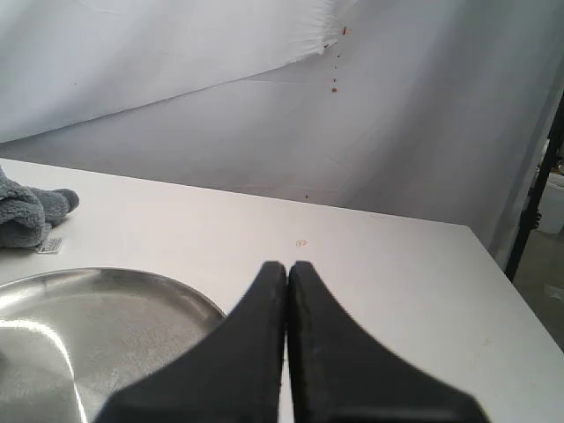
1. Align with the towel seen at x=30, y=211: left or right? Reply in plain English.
The towel is positioned to the gripper's left.
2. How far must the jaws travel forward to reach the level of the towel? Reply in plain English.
Moving straight along its axis, the tool tip reaches the level of the towel after 0.313 m.
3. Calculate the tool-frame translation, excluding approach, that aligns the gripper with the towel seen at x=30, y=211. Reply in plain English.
Aligning the claw with the towel seen at x=30, y=211 in the tool frame takes 0.252 m to the left and 0.098 m down.
